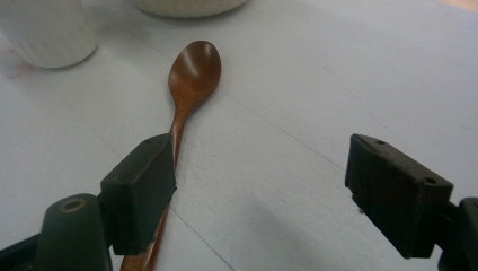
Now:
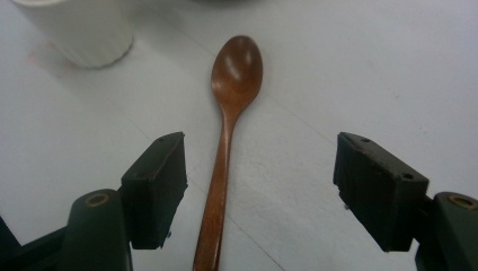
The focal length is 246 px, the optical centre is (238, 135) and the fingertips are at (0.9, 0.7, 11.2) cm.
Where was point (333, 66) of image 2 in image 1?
[291, 71]
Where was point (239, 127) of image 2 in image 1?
[195, 121]
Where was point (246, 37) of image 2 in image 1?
[206, 42]
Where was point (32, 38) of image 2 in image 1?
out of view
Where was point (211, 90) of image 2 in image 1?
[168, 89]
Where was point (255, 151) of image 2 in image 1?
[210, 144]
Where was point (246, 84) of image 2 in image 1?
[204, 82]
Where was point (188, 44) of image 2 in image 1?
[151, 52]
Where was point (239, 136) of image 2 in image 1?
[194, 130]
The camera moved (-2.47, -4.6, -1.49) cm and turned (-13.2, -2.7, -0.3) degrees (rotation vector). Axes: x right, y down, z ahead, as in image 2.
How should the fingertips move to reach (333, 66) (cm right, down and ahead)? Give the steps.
Match in image 1: (291, 71)
Lens distortion: small
With the camera's turn undone = (291, 71) rotated by (13.2, 2.7, 0.3) degrees = (309, 4)
Parallax in y = 4 - 66 = -62 px
Pixels from centre = 4 - 135 = -131 px
Depth = (focal length * move down - pixels from centre * move ahead) / parallax = (246 * (-4.6) - (-131) * (-1.49)) / (-62) = (-1131.6 - 195.19) / (-62) = -1326.79 / (-62) = 21.4 cm
Right of the camera = (x - centre x) * depth / focal length = (333 - 238) * 21.4 / 246 = 8.3 cm
Down from the camera = (y - centre y) * depth / focal length = (66 - 135) * 21.4 / 246 = -6.0 cm
From the fingertips = (right, down, depth) - fingertips = (8.3, -6.0, 21.4) - (0.9, 0.7, 11.2) = (7.4, -6.7, 10.2) cm
Between the fingers? no
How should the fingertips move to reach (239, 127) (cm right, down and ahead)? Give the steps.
Match in image 1: (195, 121)
Lens distortion: small
With the camera's turn undone = (195, 121) rotated by (13.2, 2.7, 0.3) degrees = (206, 62)
Parallax in y = 62 - 127 = -65 px
Pixels from centre = 62 - 135 = -73 px
Depth = (focal length * move down - pixels from centre * move ahead) / parallax = (246 * (-4.6) - (-73) * (-1.49)) / (-65) = (-1131.6 - 108.77) / (-65) = -1240.37 / (-65) = 19.1 cm
Right of the camera = (x - centre x) * depth / focal length = (239 - 238) * 19.1 / 246 = 0.1 cm
Down from the camera = (y - centre y) * depth / focal length = (127 - 135) * 19.1 / 246 = -0.6 cm
From the fingertips = (right, down, depth) - fingertips = (0.1, -0.6, 19.1) - (0.9, 0.7, 11.2) = (-0.8, -1.3, 7.9) cm
Between the fingers? no
